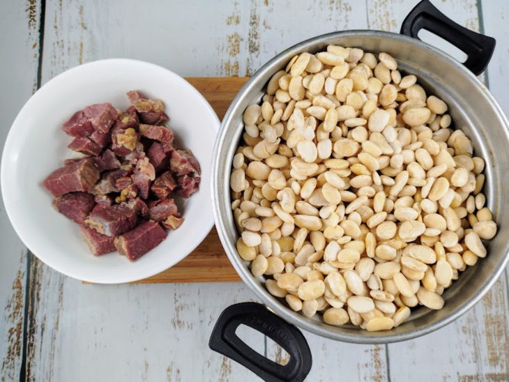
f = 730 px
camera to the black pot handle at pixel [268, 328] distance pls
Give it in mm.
about 568 mm
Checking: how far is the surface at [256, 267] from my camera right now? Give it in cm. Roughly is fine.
about 57 cm
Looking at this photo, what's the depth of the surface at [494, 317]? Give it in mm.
about 676 mm
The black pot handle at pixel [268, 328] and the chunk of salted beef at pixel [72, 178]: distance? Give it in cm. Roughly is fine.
about 20 cm
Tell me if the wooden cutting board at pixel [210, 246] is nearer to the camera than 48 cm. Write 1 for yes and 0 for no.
0
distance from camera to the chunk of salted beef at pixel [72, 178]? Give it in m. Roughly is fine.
about 0.59 m
